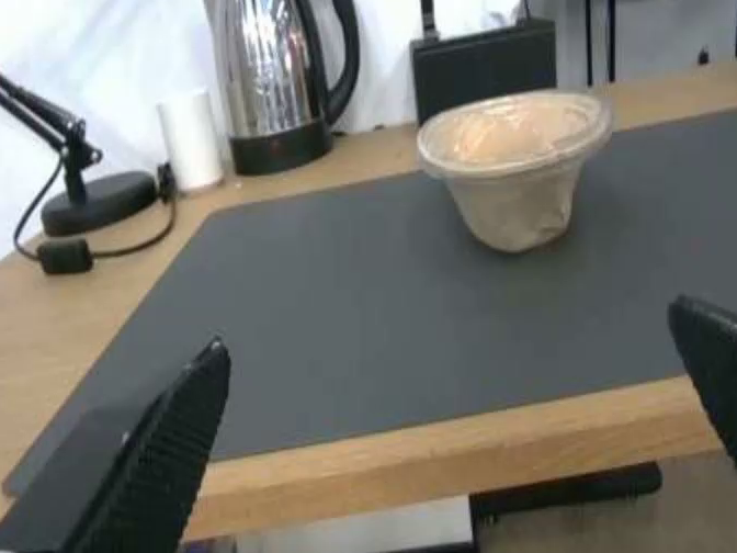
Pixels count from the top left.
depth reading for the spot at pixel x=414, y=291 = 0.39 m
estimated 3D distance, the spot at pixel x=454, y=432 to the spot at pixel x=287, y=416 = 0.10 m
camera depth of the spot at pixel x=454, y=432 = 0.26 m
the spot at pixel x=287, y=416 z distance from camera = 0.30 m
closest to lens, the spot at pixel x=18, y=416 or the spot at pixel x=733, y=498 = The spot at pixel x=18, y=416
